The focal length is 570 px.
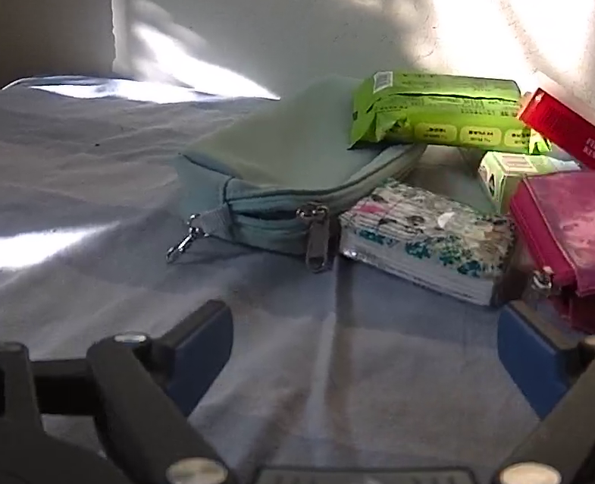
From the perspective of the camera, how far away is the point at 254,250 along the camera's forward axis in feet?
0.883

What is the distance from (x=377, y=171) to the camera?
295mm

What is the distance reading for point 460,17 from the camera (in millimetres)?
434

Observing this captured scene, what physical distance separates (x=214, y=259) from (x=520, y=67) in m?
0.330

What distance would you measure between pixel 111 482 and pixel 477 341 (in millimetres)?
183

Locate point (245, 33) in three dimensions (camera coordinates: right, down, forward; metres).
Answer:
(-0.050, -0.186, 0.484)

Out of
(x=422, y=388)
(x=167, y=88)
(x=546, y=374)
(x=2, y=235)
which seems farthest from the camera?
(x=167, y=88)

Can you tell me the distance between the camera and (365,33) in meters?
0.460

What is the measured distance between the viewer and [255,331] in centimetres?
22.1

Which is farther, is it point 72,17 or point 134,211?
point 72,17

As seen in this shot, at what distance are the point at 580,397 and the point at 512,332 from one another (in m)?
0.050

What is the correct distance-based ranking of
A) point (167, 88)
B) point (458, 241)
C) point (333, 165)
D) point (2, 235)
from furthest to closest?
point (167, 88)
point (333, 165)
point (2, 235)
point (458, 241)

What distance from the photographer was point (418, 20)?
443 millimetres

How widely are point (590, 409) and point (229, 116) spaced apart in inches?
16.03

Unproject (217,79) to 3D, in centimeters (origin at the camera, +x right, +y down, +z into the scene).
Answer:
(-7.7, -15.1, 51.3)

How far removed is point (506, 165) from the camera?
317mm

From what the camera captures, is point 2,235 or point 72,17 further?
point 72,17

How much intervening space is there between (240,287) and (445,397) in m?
0.098

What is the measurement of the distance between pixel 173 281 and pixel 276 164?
0.087 m

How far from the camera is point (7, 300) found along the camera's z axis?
0.743 feet

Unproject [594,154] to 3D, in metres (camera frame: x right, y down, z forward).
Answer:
(0.168, -0.047, 0.287)

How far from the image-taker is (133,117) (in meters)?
0.432

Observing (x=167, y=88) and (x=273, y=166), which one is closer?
(x=273, y=166)
